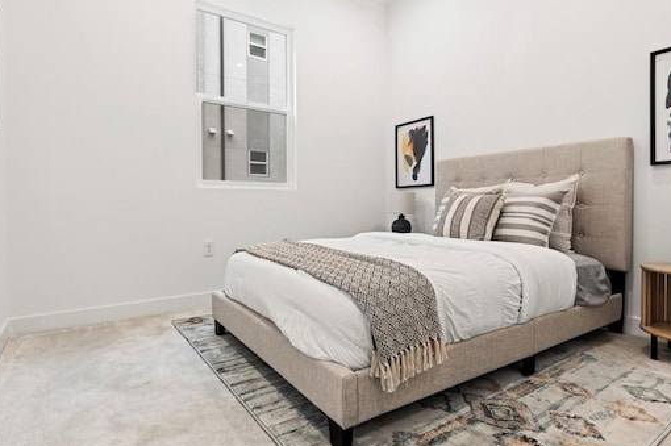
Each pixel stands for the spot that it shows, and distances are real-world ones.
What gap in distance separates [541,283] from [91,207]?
3.06m

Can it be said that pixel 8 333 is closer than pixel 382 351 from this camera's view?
No

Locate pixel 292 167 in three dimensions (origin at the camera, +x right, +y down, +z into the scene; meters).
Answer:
(-0.43, -0.56, 4.03)

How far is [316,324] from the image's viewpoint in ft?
5.01

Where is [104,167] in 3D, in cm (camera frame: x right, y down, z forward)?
(-173, -42, 305)

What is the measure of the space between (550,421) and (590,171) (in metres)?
1.85

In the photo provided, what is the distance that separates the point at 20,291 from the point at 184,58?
2110mm

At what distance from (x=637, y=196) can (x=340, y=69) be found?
2982mm

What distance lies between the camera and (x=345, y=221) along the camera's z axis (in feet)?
14.3

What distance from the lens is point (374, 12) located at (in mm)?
4478

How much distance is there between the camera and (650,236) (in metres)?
2.53

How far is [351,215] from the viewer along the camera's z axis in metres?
4.41

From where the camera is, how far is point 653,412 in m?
1.65

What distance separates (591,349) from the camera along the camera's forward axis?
238 centimetres

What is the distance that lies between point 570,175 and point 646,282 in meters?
0.90

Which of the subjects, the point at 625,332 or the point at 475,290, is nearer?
the point at 475,290

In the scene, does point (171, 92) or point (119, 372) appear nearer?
point (119, 372)

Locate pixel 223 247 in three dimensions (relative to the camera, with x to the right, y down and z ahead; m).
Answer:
(-1.00, 0.22, 3.60)

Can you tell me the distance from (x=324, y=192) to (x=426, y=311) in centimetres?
276

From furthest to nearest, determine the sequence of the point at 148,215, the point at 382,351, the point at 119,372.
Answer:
the point at 148,215
the point at 119,372
the point at 382,351

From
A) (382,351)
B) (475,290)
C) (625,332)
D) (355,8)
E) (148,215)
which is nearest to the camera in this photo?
(382,351)

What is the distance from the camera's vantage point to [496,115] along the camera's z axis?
3422mm

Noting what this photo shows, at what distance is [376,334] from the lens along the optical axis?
1417 mm
